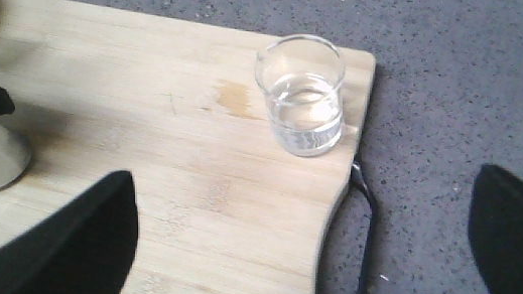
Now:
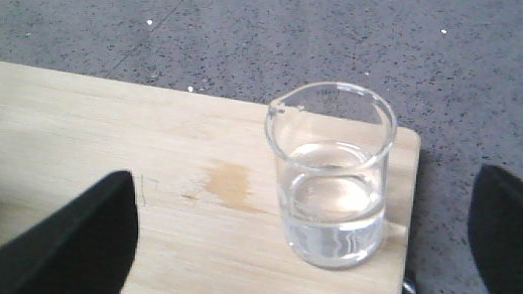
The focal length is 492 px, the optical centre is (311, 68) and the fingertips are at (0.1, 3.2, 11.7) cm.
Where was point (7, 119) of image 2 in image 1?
[59, 48]
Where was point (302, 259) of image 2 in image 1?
[285, 150]
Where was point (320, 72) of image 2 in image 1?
out of view
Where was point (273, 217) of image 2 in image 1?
[266, 122]
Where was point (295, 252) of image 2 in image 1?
[281, 146]
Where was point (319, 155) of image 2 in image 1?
[295, 83]
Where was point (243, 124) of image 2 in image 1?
[241, 50]
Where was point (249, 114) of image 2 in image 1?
[246, 42]
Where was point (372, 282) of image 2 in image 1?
[331, 164]
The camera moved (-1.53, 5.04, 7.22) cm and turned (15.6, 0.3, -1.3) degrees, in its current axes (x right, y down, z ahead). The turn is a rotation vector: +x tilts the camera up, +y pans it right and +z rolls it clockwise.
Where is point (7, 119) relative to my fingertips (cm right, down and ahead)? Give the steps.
In image 1: (59, 48)
Lens distortion: small
Corrected for the turn = (59, 48) rotated by (-15.6, -0.3, 1.3) degrees = (48, 178)
Shift in y = 178 - 119 = 59 px
Pixels from centre = 178 - 68 = 110 px
Depth = (focal length * move down - pixels from centre * move ahead) / shift = (492 * 5.04 - 110 * 7.22) / 59 = (2479.68 - 794.2) / 59 = 1685.48 / 59 = 28.6 cm
Right of the camera ≈ -17.4 cm
Down from the camera ≈ 2.9 cm
From the fingertips = (right, down, depth) - fingertips = (-17.4, 2.9, 28.6) - (0.1, 3.2, 11.7) = (-17.5, -0.3, 16.9) cm
Between the fingers? no
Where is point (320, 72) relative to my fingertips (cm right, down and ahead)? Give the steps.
In image 1: out of view, so can't triangulate
Depth ≈ 34.0 cm
Right of the camera = (x - centre x) * depth / focal length = (320 - 311) * 34.0 / 492 = 0.6 cm
Down from the camera = (y - centre y) * depth / focal length = (72 - 68) * 34.0 / 492 = 0.3 cm
From the fingertips = (right, down, depth) - fingertips = (0.6, 0.3, 34.0) - (0.1, 3.2, 11.7) = (0.5, -2.9, 22.3) cm
Between the fingers? no
